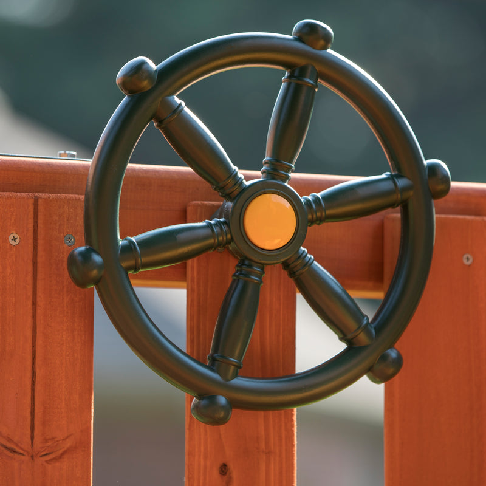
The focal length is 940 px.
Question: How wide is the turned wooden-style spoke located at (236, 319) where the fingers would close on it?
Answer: 28 millimeters

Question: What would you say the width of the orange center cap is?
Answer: 44 millimeters

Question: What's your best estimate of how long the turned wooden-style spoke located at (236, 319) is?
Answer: 91 millimeters

